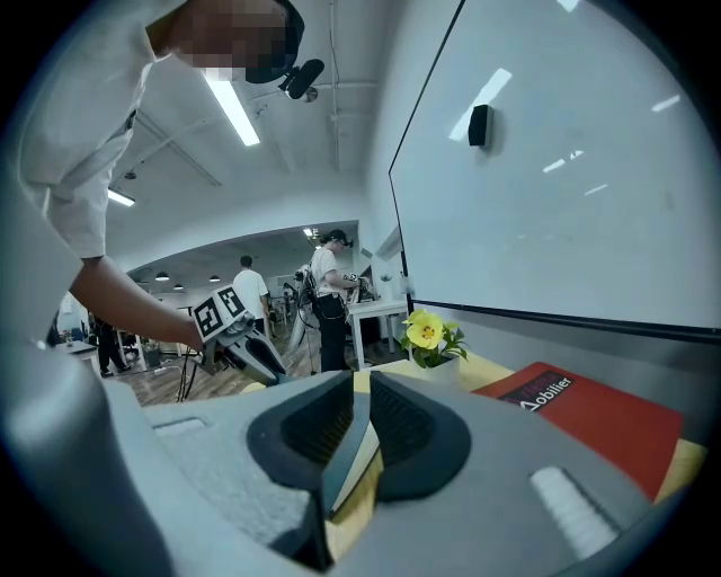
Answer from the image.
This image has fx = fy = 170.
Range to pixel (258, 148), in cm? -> 217.2 cm.
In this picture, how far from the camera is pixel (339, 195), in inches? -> 115.2 in.
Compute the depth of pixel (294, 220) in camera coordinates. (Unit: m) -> 2.854 m.
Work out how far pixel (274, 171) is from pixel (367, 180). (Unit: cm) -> 195.9 cm.
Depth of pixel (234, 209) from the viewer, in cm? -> 276.0 cm.
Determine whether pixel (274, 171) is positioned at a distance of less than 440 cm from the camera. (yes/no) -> Yes.
